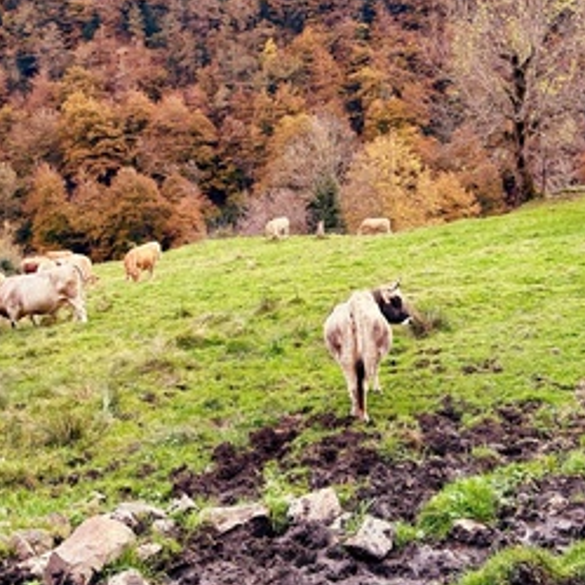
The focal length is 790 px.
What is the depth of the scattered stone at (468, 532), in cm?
694.7
